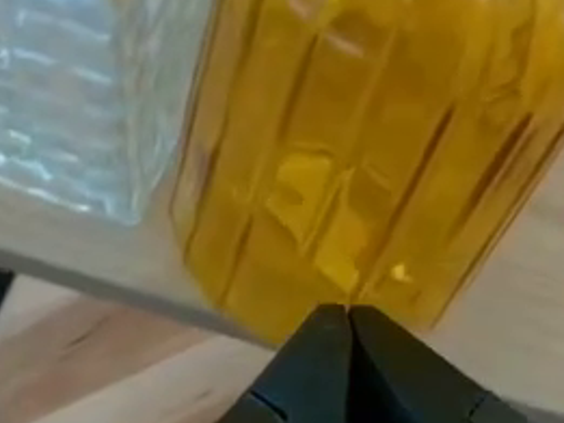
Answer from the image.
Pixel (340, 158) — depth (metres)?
~0.106 m
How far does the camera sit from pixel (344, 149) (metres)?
~0.105 m
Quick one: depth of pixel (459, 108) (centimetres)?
~9.6 cm
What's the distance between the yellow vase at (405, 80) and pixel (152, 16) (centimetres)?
~4.3 cm
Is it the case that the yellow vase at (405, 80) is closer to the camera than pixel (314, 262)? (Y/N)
Y
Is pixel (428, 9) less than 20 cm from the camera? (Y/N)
Y
